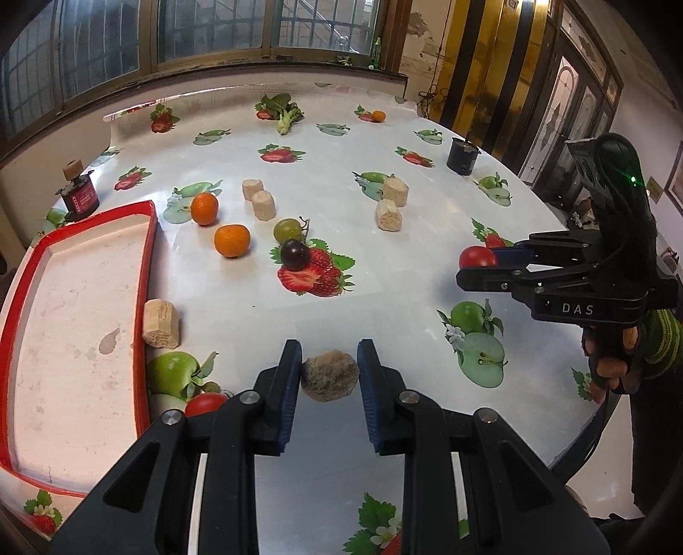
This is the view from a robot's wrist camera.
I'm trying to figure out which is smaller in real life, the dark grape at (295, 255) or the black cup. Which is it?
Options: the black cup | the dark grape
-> the dark grape
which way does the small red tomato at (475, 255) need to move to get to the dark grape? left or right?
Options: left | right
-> left
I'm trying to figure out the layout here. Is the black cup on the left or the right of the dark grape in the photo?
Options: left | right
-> right
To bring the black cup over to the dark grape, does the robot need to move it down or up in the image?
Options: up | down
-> down
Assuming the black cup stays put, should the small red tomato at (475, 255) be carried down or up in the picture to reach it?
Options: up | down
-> up
